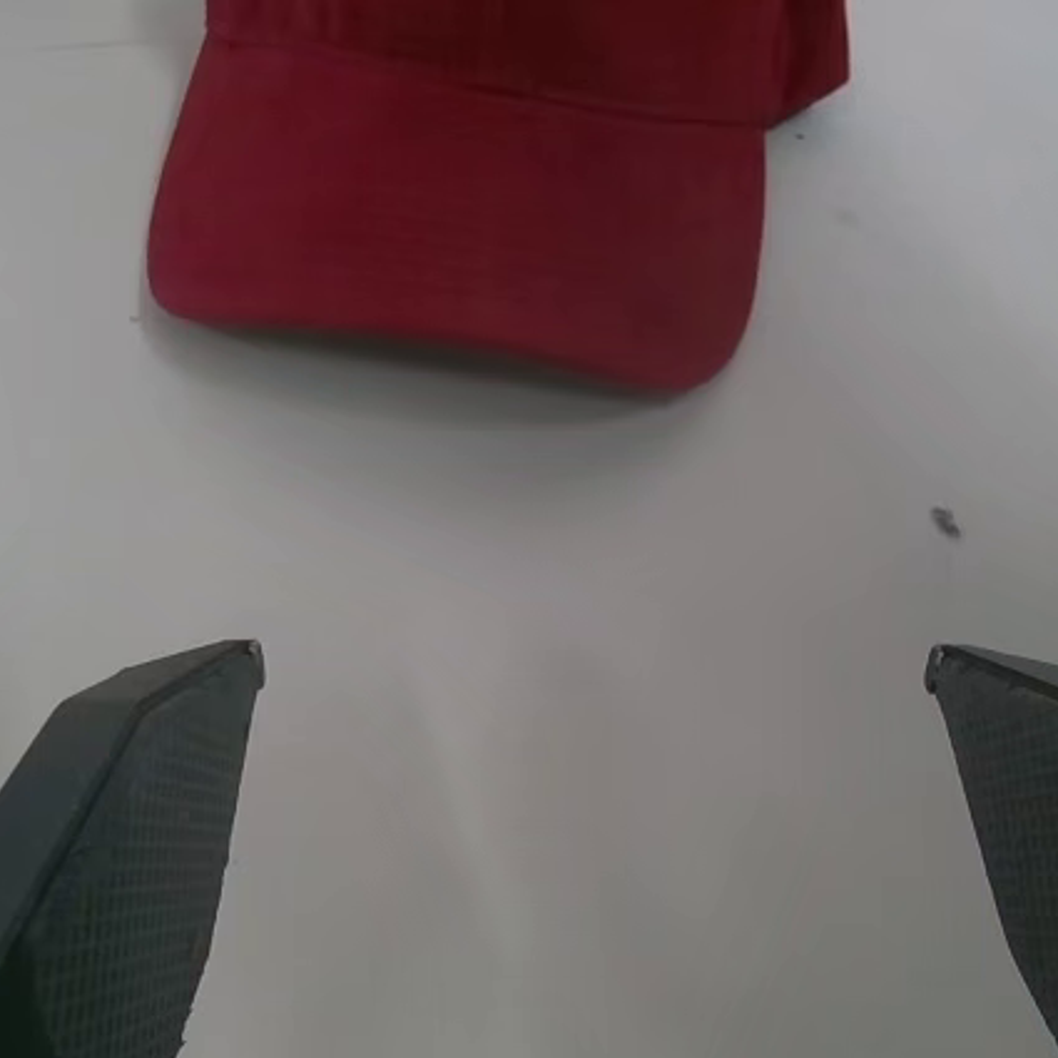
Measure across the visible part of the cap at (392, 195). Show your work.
Real size ≈ 16.2 cm
Endpoints: (158, 195), (763, 195)
Apparent size = 763 − 158 = 605 px
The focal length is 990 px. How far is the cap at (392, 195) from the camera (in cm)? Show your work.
Depth = focal length × real size / apparent size = 990 × 16.2 / 605 = 26.5 cm
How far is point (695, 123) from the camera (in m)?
0.271
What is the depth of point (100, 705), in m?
0.076
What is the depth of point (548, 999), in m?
0.151
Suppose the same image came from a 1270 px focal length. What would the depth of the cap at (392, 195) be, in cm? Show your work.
Depth = focal length × real size / apparent size = 1270 × 16.2 / 605 = 34.0 cm
